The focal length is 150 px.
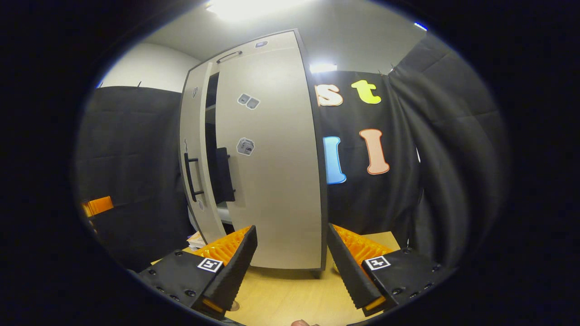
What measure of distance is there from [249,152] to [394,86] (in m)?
1.212

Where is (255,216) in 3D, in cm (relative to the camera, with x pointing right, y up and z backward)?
(-8.9, -14.2, -33.3)

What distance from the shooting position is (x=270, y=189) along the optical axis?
0.324 metres

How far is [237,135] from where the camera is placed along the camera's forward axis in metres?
0.306

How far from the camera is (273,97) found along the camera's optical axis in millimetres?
296

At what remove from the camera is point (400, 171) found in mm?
715

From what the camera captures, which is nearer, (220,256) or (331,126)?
(220,256)

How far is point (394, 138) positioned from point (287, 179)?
0.844 m

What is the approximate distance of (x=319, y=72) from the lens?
950 mm

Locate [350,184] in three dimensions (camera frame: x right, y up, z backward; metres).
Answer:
(0.335, -0.113, -0.767)

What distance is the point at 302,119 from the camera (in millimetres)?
305

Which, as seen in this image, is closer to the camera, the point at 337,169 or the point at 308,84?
the point at 308,84

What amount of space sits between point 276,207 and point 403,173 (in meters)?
0.834

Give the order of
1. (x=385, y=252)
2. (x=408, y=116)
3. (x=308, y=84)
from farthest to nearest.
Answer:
(x=408, y=116) > (x=308, y=84) > (x=385, y=252)

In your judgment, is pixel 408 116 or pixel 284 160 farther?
pixel 408 116

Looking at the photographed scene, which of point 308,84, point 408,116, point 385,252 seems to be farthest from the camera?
point 408,116

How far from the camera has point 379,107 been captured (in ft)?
2.631

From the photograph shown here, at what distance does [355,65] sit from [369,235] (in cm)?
161.1

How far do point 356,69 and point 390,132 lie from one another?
0.808 m

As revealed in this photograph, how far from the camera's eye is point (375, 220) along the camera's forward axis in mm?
747

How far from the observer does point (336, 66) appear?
3.236 ft

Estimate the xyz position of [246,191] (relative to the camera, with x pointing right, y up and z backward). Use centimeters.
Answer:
(-10.5, -6.8, -32.5)

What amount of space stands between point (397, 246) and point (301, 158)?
739 mm
